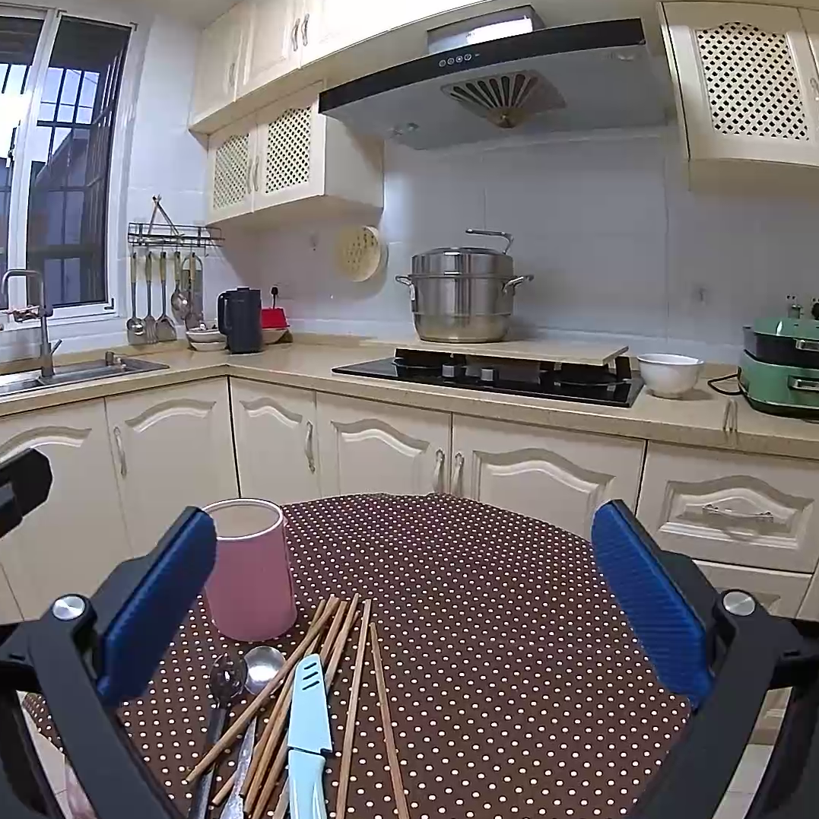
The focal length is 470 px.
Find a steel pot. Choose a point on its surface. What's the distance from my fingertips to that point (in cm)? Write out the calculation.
Where the fingertips would meet: pixel (408, 503), depth ~ 12.9 cm
Steel pot: pixel (462, 290), depth ~ 115.2 cm
Ahead = object depth - fingertip depth = 115.2 - 12.9 = 102.3 cm
Right of the fingertips ~ 14.5 cm
Down from the fingertips ~ -24.5 cm
Distance = sqrt(ahead**2 + right**2 + down**2) = sqrt(102.3**2 + 14.5**2 + (-24.5)**2) = 106.2 cm
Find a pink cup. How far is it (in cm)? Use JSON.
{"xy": [251, 593], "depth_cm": 34.0}
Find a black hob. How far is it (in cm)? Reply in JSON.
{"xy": [611, 383], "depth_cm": 100.5}
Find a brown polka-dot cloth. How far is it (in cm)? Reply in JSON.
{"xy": [534, 720], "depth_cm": 25.5}
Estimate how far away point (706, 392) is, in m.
0.917
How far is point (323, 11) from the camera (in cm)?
117.8
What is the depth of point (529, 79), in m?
0.987
